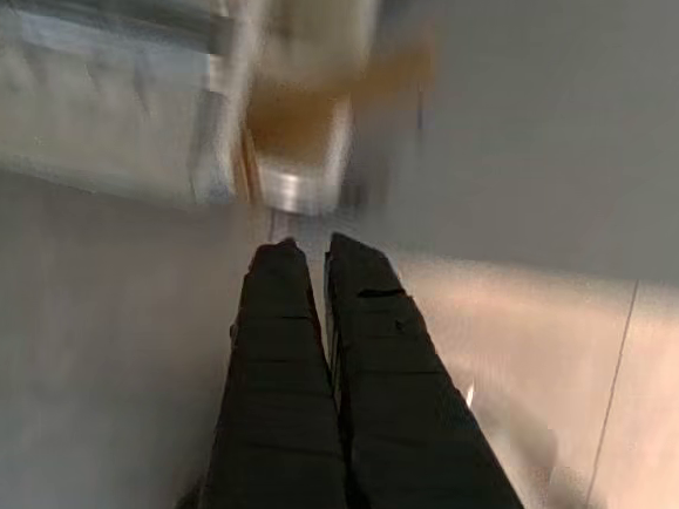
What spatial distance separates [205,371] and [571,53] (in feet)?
2.251

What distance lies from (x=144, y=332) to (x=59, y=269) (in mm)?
138

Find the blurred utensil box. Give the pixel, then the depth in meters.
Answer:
[317, 100], 0.514 meters

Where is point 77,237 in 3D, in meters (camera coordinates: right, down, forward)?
(-0.335, -0.022, 0.949)

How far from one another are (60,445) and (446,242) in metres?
0.649

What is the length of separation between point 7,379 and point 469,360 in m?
0.632

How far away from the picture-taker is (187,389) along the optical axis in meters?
1.011

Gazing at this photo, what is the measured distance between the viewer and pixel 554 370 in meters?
1.137

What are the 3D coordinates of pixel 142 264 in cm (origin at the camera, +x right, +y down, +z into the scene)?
(-25.8, 1.3, 97.6)

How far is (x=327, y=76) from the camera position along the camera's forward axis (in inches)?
20.30

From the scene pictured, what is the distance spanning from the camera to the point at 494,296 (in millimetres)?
1100

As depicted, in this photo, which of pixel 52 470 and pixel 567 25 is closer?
pixel 567 25

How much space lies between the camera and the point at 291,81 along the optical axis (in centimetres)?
51.6

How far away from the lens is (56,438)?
965 mm

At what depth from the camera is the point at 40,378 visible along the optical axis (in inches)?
37.43

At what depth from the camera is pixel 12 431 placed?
0.947m

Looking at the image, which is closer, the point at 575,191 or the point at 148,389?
the point at 575,191
